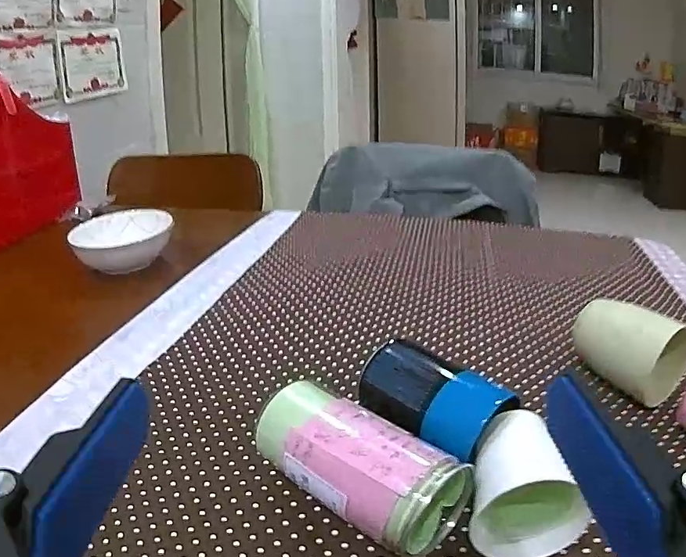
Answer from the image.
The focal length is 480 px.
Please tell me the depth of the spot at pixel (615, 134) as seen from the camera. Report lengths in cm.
420.3 cm
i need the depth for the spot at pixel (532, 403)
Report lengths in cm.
38.8 cm
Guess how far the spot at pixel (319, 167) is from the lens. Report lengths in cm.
255.4 cm
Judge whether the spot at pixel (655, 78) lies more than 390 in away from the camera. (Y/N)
N
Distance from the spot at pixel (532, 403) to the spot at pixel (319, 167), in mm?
2297 mm
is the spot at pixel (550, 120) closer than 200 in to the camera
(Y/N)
Y
